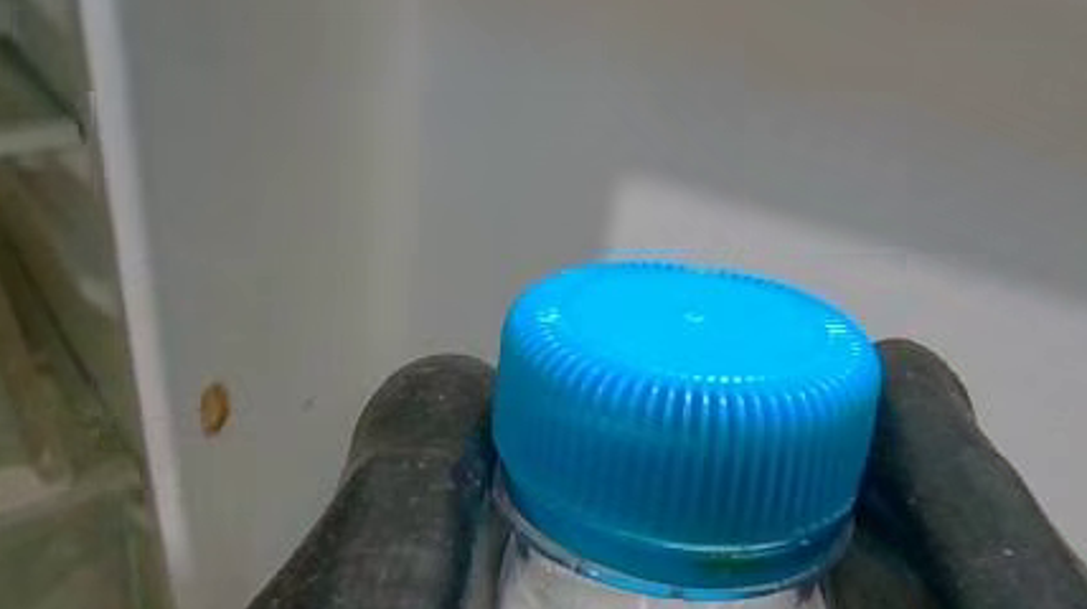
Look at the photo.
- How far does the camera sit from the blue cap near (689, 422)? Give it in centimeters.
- 6.8 cm.
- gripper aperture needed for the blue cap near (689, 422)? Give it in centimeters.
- 2.8 cm.
